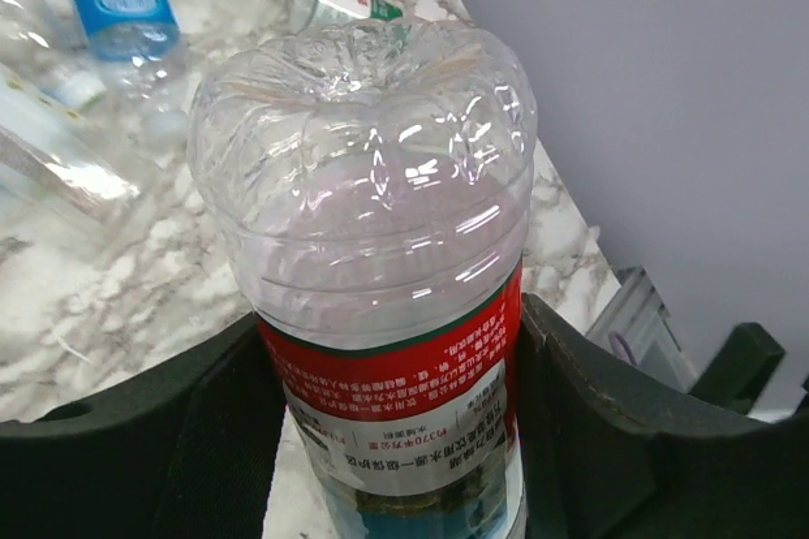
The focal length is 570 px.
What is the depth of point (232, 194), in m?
0.10
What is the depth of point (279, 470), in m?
0.43
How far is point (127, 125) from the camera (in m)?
0.42
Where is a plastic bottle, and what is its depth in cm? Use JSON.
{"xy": [361, 145], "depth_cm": 9.8}
